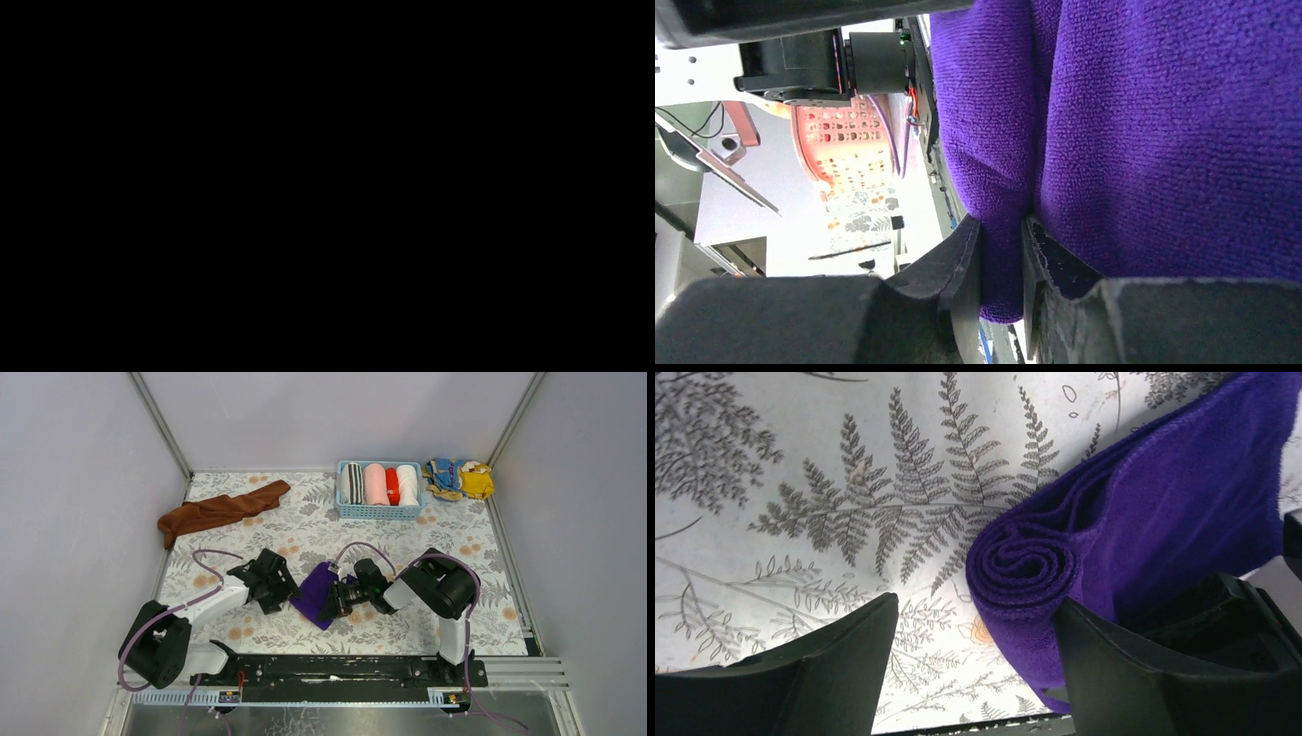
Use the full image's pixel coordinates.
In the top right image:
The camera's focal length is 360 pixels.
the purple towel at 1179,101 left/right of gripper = right
